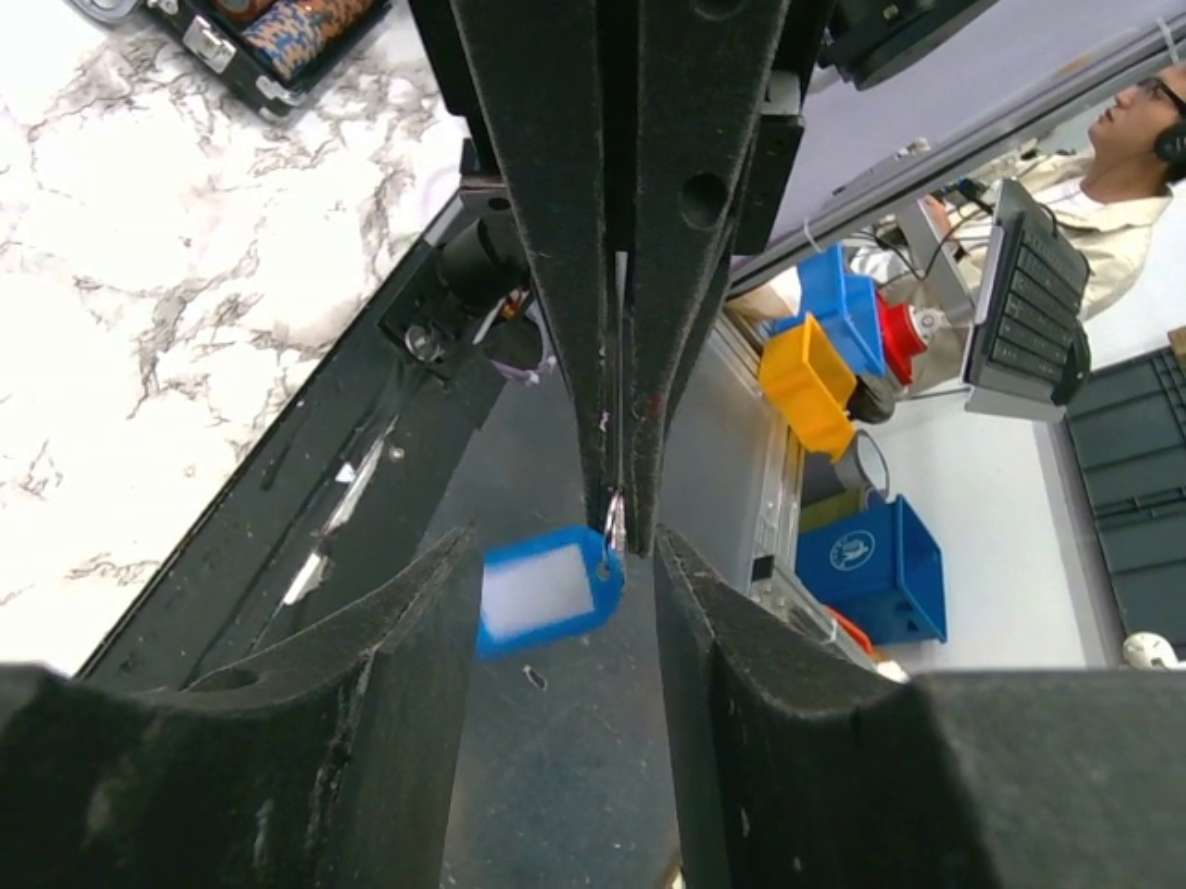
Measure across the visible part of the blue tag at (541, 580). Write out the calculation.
Real span ≈ 2.1 cm
Edges: (530, 539), (557, 638)
Apparent span = √((557 − 530)² + (638 − 539)²) = 103 px
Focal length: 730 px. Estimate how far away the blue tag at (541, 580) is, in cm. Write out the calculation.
Distance from the camera = focal length × real span ÷ apparent span = 730 × 2.1 ÷ 103 = 14.9 cm
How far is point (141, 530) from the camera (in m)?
0.384
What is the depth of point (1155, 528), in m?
2.025
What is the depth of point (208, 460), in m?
0.422
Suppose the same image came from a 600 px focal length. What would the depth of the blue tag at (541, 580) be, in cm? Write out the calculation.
Distance from the camera = focal length × real span ÷ apparent span = 600 × 2.1 ÷ 103 = 12.2 cm
